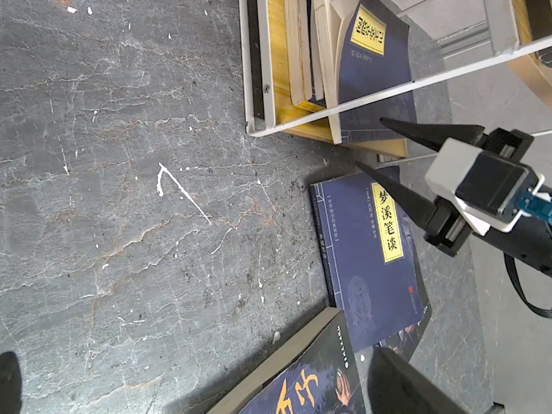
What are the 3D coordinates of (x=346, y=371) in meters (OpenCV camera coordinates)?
(0.067, 0.160, 0.412)

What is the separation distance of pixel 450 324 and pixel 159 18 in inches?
26.38

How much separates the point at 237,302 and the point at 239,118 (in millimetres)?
164

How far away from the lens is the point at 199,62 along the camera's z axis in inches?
12.25

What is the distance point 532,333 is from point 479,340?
10.6 centimetres

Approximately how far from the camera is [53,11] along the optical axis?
0.680 feet

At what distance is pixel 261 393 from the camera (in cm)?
30.3

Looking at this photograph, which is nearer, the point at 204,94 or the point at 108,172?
the point at 108,172

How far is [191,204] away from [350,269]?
0.222 m

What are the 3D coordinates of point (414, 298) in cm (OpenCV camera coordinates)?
(16.3, 10.3, 49.9)

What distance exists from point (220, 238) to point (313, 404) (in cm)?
17.5

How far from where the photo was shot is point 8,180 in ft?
0.601

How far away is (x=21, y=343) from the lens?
0.187 m

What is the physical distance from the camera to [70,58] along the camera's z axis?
0.704ft

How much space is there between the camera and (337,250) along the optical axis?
16.90 inches

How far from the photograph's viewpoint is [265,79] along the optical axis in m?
0.337

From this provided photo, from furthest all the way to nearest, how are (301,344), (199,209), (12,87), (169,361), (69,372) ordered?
(301,344)
(199,209)
(169,361)
(69,372)
(12,87)

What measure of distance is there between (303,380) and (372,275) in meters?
0.155

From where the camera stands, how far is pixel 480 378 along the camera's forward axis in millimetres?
794

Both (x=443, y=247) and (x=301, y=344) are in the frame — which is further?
(x=301, y=344)

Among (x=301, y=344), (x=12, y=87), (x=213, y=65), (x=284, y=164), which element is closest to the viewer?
(x=12, y=87)

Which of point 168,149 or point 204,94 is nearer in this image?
point 168,149

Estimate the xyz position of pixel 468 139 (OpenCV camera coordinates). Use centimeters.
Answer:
(14.8, -5.3, 32.2)
